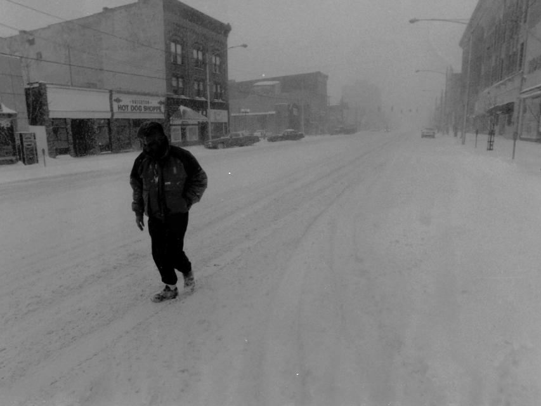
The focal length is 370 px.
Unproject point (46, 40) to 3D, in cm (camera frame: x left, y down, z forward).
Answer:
(2403, -1740, 3973)

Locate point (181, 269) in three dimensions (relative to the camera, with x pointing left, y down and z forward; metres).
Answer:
(0.97, 0.73, 4.07)

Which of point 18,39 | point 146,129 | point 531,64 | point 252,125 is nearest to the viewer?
point 146,129

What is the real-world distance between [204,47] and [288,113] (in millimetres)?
28792

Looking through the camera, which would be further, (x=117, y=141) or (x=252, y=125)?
(x=252, y=125)

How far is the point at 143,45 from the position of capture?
34785 millimetres

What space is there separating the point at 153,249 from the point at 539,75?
92.0 ft

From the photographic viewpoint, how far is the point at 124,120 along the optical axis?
29.4 m

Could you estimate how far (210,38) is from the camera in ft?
132

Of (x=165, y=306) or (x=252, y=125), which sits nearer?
(x=165, y=306)

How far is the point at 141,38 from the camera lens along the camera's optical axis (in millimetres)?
34878

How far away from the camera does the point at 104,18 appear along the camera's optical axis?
3630 cm

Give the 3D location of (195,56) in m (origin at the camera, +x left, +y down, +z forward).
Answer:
(7.76, -15.22, 38.43)

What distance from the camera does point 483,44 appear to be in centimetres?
4658

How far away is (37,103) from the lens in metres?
23.9

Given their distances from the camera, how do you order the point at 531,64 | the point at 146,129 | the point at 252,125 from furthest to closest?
1. the point at 252,125
2. the point at 531,64
3. the point at 146,129

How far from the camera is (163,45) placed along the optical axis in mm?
34107

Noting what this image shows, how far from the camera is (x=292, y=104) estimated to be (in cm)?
6720

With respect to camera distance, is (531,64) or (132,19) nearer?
(531,64)

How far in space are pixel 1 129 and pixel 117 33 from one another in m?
20.0

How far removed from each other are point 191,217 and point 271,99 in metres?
66.6

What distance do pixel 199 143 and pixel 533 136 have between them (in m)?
28.7

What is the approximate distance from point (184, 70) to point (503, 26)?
31141mm
